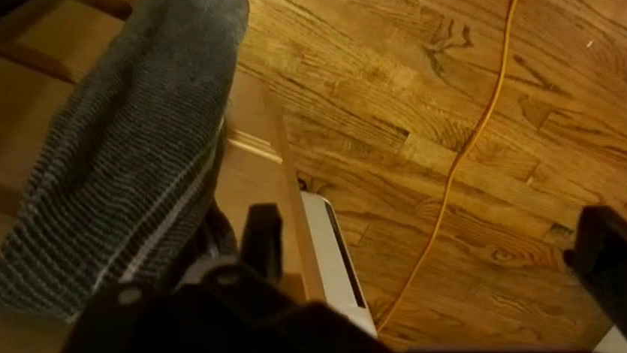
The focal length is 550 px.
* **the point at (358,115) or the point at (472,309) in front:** The point at (358,115).
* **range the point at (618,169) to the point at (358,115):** 0.64 m.
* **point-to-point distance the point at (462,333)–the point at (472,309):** 0.08 m.
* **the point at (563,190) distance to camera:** 1.26 m.
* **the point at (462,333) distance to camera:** 1.42 m.
